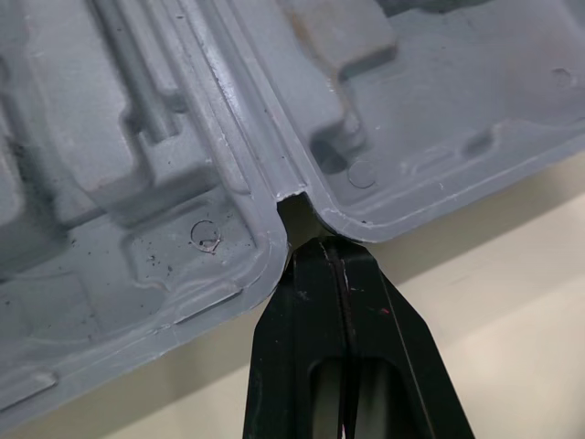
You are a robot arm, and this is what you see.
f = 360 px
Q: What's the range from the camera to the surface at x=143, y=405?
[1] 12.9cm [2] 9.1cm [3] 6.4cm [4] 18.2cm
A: 2
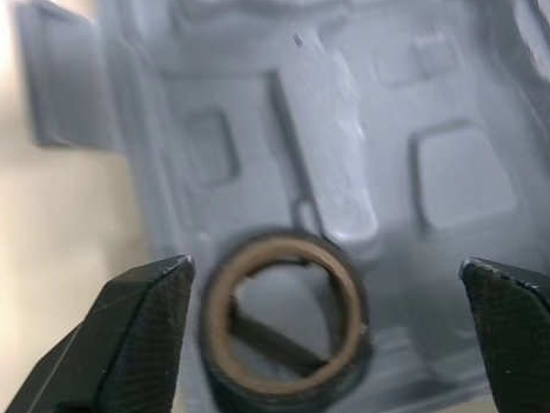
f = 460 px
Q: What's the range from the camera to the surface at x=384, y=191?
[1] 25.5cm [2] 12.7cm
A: 2
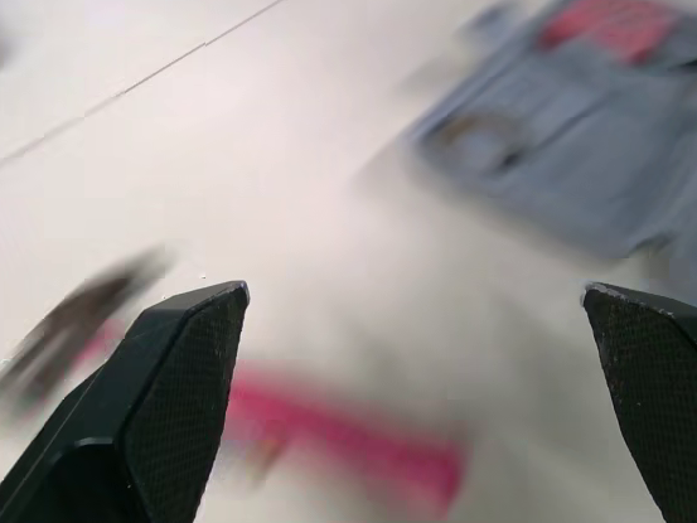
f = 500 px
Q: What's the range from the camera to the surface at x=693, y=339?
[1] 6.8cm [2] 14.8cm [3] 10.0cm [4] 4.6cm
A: 1
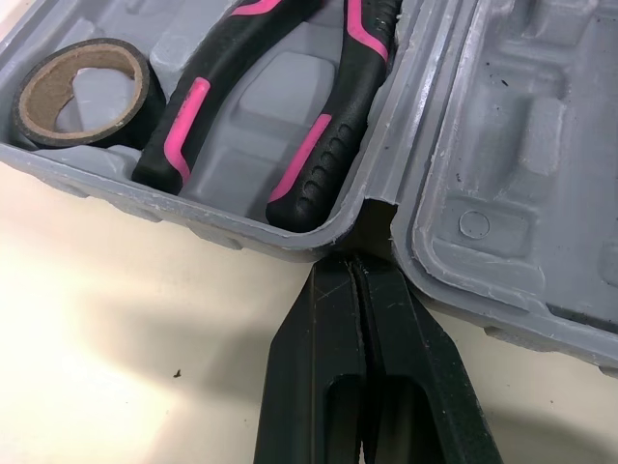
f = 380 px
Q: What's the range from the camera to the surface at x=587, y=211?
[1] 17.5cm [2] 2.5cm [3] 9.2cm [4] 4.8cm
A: 3
